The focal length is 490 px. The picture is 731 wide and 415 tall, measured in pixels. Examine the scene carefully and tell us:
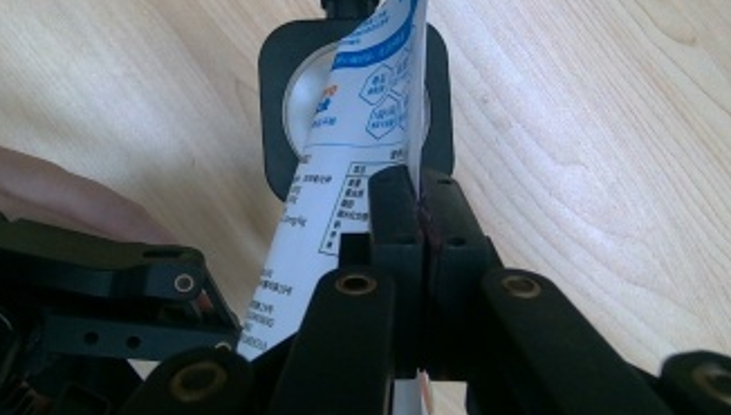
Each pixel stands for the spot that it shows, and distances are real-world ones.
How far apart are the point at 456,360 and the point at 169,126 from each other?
227mm

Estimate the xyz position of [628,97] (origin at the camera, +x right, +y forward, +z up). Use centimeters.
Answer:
(15.0, 27.4, 6.3)

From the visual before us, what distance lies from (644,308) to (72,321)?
285mm

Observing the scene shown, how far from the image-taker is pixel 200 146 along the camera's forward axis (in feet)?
0.868

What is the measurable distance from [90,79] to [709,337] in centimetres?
37.7

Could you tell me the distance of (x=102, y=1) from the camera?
0.850 feet

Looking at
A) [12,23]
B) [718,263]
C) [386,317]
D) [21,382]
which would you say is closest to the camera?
[386,317]

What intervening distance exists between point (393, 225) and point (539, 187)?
0.682 ft

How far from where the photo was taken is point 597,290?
277 mm

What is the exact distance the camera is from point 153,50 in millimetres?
261

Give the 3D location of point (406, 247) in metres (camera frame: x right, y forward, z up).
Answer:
(0.007, 0.082, -0.007)

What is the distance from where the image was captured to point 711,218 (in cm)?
27.9

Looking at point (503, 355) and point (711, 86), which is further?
point (711, 86)

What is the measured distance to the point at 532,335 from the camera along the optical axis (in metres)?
0.064

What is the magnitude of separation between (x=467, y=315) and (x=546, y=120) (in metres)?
0.218

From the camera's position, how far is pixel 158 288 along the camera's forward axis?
111mm

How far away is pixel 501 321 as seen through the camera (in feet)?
0.222

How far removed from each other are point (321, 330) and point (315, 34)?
14.5 cm

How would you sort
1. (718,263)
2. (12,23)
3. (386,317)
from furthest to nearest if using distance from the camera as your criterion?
1. (718,263)
2. (12,23)
3. (386,317)

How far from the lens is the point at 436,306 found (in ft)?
0.275

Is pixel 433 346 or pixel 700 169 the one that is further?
pixel 700 169

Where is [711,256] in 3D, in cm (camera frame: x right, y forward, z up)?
(20.1, 28.0, -2.9)

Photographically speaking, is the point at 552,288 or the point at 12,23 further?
the point at 12,23
